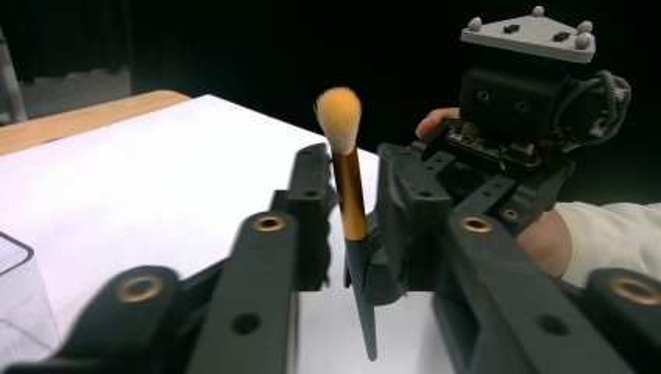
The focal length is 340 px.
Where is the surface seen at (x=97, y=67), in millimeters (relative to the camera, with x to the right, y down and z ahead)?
(-1498, -768, 2157)

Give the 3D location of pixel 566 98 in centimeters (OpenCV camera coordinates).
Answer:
(10.7, -4.0, 15.3)

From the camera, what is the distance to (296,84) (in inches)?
41.77

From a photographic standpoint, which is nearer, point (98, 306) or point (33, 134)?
point (98, 306)

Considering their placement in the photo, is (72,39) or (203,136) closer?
(203,136)

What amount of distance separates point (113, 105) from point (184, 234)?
0.353 m

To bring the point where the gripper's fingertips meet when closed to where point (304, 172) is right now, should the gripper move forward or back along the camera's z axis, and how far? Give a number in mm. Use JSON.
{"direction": "back", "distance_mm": 20}

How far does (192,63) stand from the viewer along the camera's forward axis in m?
1.235

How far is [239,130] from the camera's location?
1.694ft

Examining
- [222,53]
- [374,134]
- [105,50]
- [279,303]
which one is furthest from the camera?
[105,50]

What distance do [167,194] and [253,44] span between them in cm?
88.1

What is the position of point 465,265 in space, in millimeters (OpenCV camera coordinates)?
(28, 16, 69)

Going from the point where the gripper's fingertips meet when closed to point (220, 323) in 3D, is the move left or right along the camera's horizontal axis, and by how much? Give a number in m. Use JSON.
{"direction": "left", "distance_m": 0.027}

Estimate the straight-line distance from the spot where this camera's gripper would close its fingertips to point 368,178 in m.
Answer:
0.360

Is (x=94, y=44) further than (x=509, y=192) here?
Yes

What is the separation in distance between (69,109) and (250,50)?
1269 millimetres

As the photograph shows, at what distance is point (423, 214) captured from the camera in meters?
0.082

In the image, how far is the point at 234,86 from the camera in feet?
3.901

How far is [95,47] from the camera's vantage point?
2.096 meters

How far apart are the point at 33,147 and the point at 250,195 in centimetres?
24.0

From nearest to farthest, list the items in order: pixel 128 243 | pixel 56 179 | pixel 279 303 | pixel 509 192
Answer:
1. pixel 279 303
2. pixel 509 192
3. pixel 128 243
4. pixel 56 179

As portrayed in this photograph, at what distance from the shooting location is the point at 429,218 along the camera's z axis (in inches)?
3.23

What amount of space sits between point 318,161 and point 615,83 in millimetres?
139

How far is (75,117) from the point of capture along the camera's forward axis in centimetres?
47.5

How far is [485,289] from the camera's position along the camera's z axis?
60 mm

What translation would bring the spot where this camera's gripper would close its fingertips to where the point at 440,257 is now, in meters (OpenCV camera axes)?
(0.017, 0.015, -0.030)

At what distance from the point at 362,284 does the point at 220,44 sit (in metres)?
1.226
